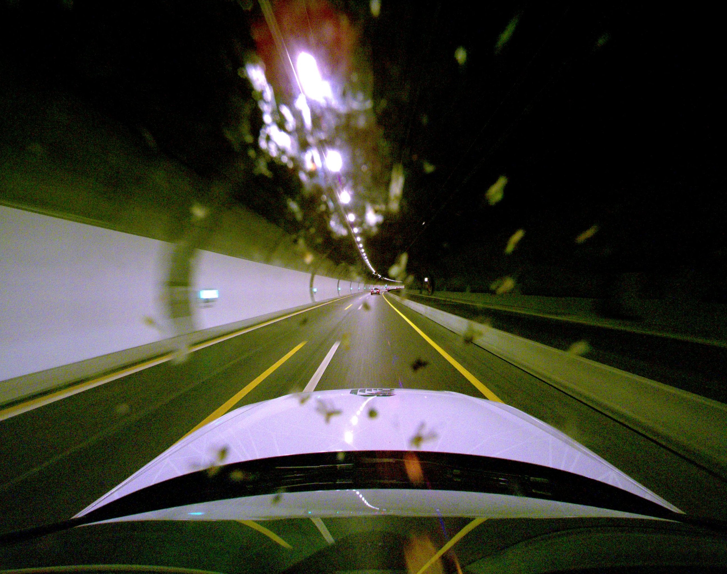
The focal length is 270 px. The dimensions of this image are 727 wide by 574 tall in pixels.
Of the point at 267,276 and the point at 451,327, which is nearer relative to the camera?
the point at 451,327

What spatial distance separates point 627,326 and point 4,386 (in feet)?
50.7

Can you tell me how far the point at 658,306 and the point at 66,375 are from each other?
16378 mm

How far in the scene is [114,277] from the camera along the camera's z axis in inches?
275

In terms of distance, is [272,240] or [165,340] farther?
[272,240]

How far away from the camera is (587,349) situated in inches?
248

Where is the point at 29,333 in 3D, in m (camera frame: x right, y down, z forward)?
(-6.46, 0.91, 5.19)

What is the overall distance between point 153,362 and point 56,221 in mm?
3411

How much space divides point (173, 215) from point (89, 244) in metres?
2.39

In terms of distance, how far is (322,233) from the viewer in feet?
72.9

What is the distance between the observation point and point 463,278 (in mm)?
30737

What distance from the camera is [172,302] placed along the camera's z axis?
9.02m

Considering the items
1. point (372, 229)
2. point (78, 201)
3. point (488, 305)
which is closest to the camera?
point (78, 201)

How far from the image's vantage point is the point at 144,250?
7.79 meters

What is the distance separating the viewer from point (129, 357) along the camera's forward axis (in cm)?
611

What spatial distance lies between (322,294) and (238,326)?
2432cm

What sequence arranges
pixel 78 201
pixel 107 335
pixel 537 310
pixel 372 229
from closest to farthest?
1. pixel 78 201
2. pixel 107 335
3. pixel 537 310
4. pixel 372 229

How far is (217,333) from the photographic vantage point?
9.27 metres

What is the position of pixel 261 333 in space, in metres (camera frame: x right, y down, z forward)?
(-3.67, 1.64, 9.31)

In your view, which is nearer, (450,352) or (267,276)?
(450,352)

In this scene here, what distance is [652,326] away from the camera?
8.90 meters

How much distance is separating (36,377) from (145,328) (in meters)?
3.04

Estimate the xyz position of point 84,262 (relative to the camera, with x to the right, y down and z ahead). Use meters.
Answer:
(-6.50, -0.52, 6.24)
